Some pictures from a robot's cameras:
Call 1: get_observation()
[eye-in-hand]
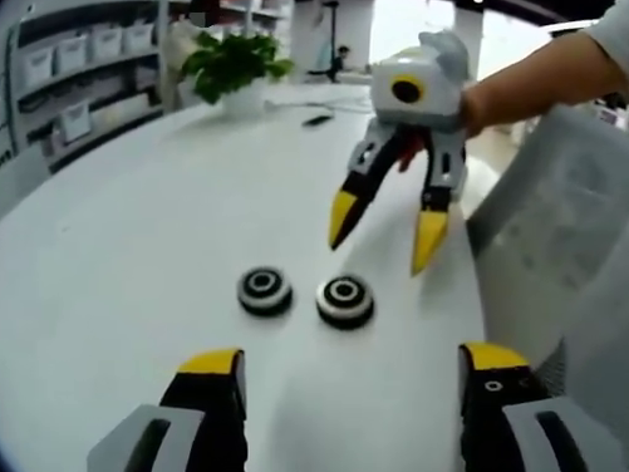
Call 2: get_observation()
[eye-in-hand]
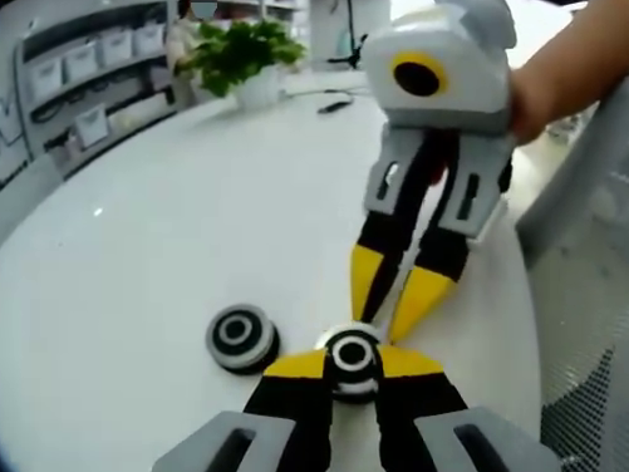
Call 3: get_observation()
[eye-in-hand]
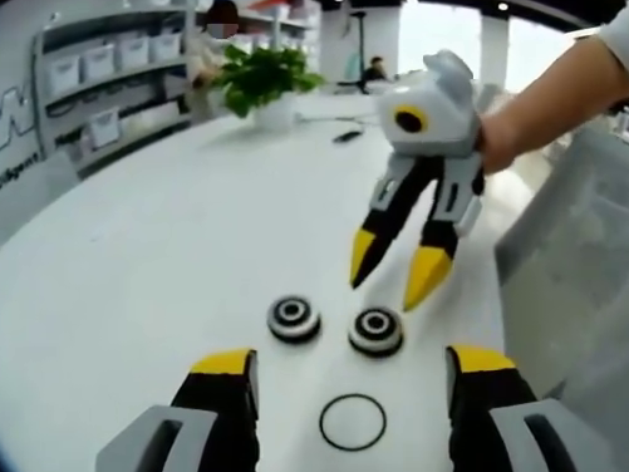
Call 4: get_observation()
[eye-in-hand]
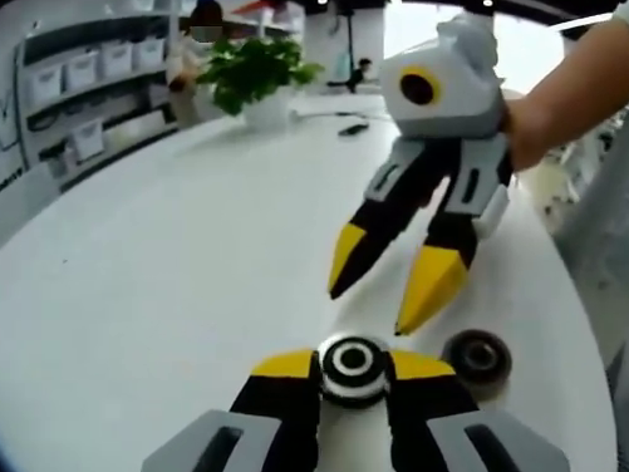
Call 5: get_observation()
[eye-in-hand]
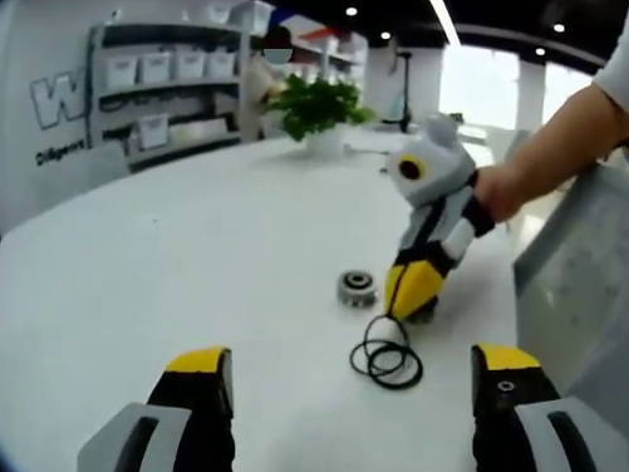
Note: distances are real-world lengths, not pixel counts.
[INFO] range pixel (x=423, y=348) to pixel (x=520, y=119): 209.9 inches.
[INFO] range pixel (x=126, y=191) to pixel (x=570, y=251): 40.3 inches.
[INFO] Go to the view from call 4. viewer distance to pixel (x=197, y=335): 6.5 inches.
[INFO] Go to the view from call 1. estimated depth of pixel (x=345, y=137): 21.8 inches.
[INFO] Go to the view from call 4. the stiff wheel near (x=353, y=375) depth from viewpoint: 4.5 inches.
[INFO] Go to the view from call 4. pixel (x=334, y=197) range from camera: 12.4 inches.
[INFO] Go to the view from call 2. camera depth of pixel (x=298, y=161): 14.1 inches.
